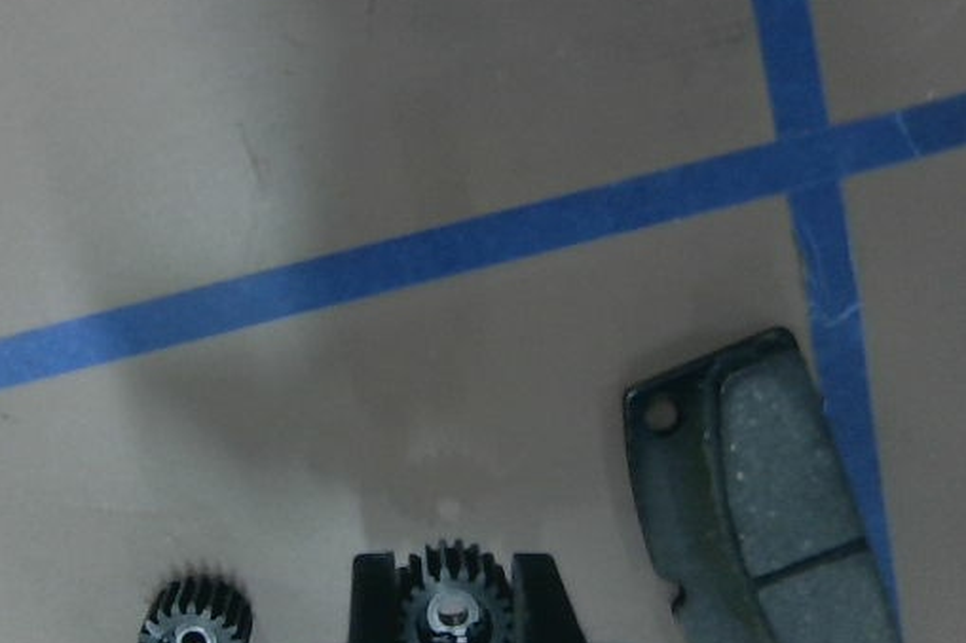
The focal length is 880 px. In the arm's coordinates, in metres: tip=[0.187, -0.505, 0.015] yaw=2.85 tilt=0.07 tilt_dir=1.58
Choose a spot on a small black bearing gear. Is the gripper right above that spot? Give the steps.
Small black bearing gear: pixel (445, 611)
Spot straight below the gripper: (452, 609)
Offset right in the image ≈ -0.001 m
Offset up in the image ≈ 0.005 m
Image right, in the arm's axes = (cos(yaw), sin(yaw)) = (cos(2.85), sin(2.85)) = (-0.958, 0.287)
Image up, in the arm's axes = (-sin(yaw), cos(yaw)) = (-0.287, -0.958)
Move = offset right × image right + offset up × image up = -0.001 × (-0.958, 0.287) + 0.005 × (-0.287, -0.958) = (0.000, -0.005) m
Goal = tip + move = (0.187, -0.505) + (0.000, -0.005) = (0.187, -0.510) m
Distance to move = √(0.000² + (-0.005)²) = 0.005 m
Lined up (within 0.02 m)? 0.005 < 0.02, so yes
